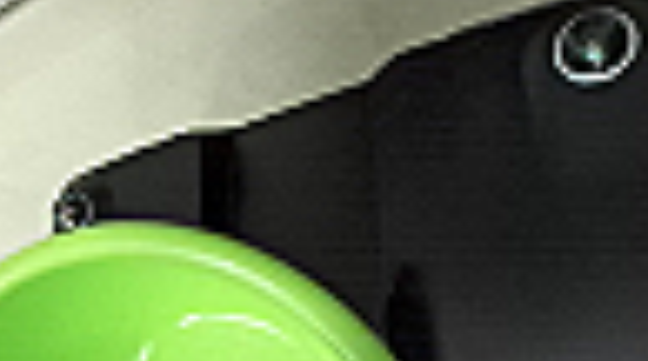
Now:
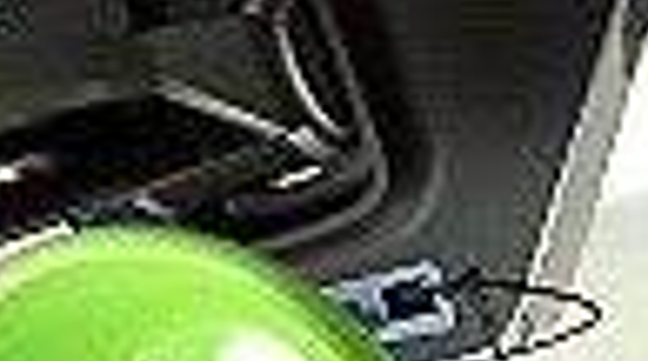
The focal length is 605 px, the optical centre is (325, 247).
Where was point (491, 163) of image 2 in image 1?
out of view
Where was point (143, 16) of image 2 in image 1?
hidden
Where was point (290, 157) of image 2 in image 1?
out of view
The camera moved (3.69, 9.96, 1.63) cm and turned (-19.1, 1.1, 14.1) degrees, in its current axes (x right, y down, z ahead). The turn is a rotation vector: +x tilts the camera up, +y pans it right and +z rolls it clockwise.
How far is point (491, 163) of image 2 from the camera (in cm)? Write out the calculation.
Match in image 1: out of view, so can't triangulate
Depth ≈ 40.3 cm
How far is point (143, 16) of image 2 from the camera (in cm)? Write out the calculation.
Match in image 1: hidden, so can't triangulate
Depth ≈ 54.6 cm
